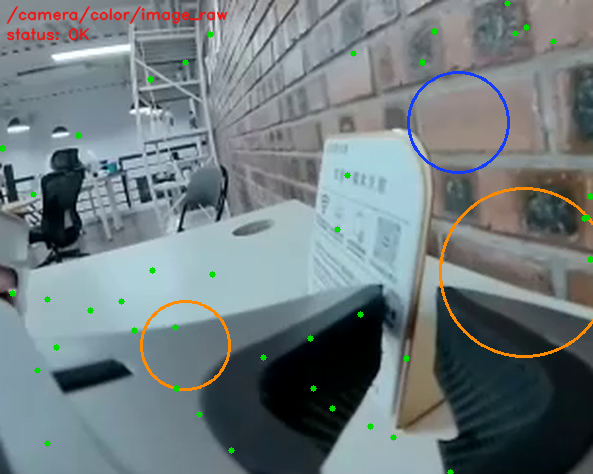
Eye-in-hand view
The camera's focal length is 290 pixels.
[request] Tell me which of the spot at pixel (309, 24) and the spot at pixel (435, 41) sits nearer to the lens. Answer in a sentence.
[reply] For the spot at pixel (309, 24) versus the spot at pixel (435, 41), closer to the camera is the spot at pixel (435, 41).
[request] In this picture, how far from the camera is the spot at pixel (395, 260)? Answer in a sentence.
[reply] From the lens, the spot at pixel (395, 260) is about 11.3 cm away.
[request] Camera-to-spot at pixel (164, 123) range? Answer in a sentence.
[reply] The estimated depth of the spot at pixel (164, 123) from the camera is 263.5 cm.
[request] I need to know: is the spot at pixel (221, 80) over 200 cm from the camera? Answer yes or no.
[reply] No
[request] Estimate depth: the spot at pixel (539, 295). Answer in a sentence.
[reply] The camera sees the spot at pixel (539, 295) at a depth of 14.6 cm.
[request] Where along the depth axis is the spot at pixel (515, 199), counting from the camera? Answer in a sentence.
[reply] The distance between the camera and the spot at pixel (515, 199) comes out to 15.7 cm.
